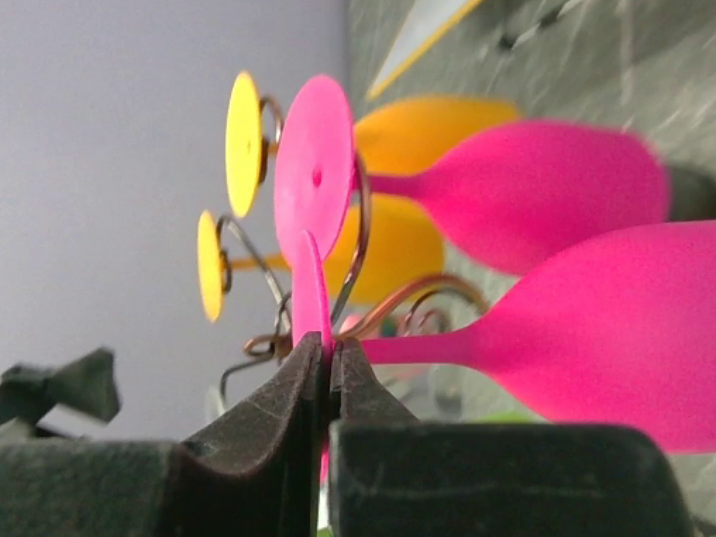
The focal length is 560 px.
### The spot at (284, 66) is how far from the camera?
~899 mm

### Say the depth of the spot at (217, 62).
~849 mm

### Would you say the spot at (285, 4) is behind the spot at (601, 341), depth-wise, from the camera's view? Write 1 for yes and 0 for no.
1

